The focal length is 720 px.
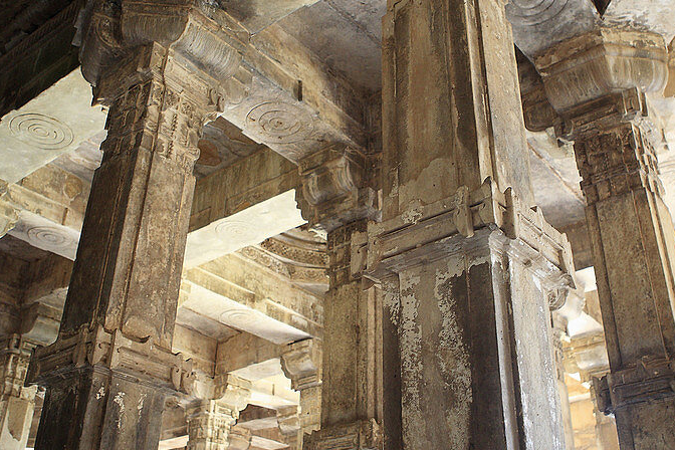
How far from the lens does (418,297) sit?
9.80ft

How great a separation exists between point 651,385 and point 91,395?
347cm

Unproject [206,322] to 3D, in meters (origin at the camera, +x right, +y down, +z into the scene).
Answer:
(-2.16, 1.61, 12.19)

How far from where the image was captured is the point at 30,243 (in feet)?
31.4

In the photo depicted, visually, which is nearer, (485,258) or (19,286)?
(485,258)

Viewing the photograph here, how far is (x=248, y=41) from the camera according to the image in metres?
5.77

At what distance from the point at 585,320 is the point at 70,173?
7523 mm

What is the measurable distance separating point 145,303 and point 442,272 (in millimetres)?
2219

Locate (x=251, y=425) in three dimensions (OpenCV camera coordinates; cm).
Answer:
(-180, 423, 1566)

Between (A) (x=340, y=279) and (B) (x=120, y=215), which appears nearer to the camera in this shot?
(B) (x=120, y=215)

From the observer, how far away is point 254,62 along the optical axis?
243 inches

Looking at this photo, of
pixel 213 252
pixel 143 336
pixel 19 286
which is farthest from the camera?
pixel 19 286

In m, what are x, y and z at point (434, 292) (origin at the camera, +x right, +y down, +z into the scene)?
(0.40, 0.27, 2.94)

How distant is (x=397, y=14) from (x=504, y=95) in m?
0.76

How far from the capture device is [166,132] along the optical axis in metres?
5.08

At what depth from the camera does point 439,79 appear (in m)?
3.34

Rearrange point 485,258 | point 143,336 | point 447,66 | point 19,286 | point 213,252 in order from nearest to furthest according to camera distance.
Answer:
point 485,258, point 447,66, point 143,336, point 213,252, point 19,286

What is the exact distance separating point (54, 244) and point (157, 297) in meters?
5.41

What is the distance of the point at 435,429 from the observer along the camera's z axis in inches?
108

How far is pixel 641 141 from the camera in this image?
18.9 feet

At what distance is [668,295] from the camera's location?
16.4 ft

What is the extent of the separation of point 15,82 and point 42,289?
13.9 feet

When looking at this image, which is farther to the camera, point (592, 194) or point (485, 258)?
point (592, 194)
